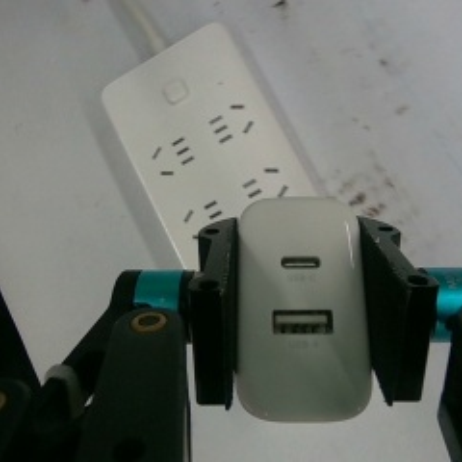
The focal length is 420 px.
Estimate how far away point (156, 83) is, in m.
0.245
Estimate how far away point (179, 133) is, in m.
0.242
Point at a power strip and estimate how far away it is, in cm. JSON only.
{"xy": [199, 129], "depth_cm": 24.0}
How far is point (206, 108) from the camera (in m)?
0.240
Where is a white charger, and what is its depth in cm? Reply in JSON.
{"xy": [305, 362], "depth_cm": 9.4}
